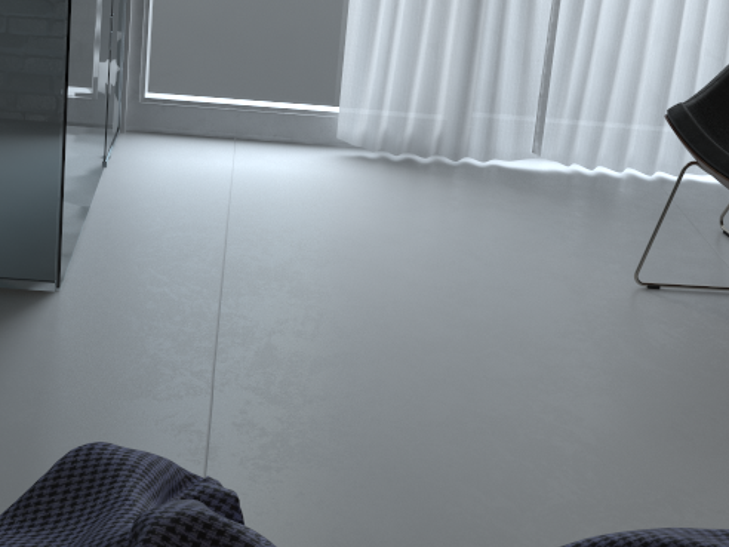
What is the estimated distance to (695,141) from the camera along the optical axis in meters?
3.03

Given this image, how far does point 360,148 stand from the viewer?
4.06 metres

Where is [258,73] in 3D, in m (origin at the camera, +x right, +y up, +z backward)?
(-0.33, 0.62, -4.01)

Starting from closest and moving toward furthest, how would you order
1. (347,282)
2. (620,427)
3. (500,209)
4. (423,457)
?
1. (423,457)
2. (620,427)
3. (347,282)
4. (500,209)

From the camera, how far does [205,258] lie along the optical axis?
3145 millimetres

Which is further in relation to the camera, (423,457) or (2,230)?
(2,230)

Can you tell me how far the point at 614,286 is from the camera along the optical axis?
3.25 m

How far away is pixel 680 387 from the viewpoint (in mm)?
2792

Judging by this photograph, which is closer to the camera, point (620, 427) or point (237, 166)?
point (620, 427)

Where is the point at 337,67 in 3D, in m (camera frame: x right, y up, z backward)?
(-0.08, 0.64, -4.02)

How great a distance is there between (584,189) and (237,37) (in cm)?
114

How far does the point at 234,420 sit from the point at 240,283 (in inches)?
24.3

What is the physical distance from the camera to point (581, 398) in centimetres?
270

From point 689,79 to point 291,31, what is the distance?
47.8 inches

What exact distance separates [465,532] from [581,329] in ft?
2.92

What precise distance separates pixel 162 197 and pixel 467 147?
1035 millimetres

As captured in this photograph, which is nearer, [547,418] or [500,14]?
[547,418]

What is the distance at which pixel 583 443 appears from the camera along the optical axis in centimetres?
253

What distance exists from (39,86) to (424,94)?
1520mm

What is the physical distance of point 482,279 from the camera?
321 centimetres

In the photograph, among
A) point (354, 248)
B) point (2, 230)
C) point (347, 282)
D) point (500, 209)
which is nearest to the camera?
point (2, 230)

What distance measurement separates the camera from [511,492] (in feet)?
7.72

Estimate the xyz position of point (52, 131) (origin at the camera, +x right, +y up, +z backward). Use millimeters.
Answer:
(-665, 300, -2747)
